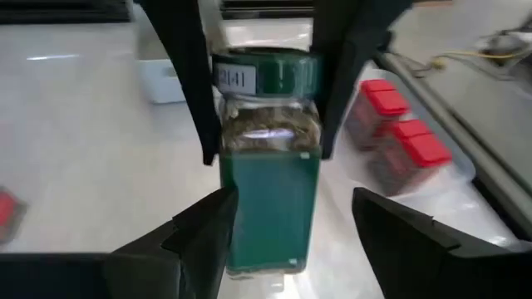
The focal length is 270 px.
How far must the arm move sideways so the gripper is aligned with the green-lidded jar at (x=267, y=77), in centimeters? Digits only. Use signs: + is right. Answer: -1.1
